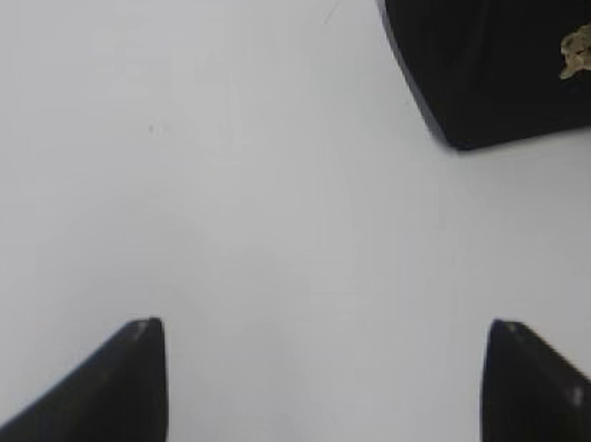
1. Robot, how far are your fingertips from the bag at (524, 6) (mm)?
269 millimetres.
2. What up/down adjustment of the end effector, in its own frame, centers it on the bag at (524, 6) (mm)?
Up 35 millimetres.
